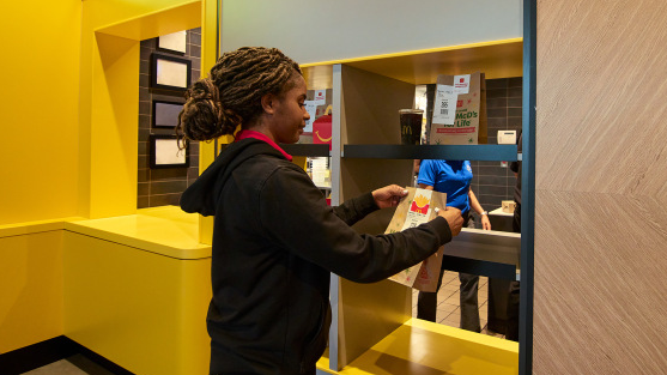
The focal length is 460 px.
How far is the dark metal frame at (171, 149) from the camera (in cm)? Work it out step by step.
Opposite edges: (149, 152), (187, 152)
Actual size ≈ 31.8 cm
Size in pixels = 187 - 149 = 38 px
Depth = focal length * actual size / size in pixels = 460 * 31.8 / 38 = 384.9 cm
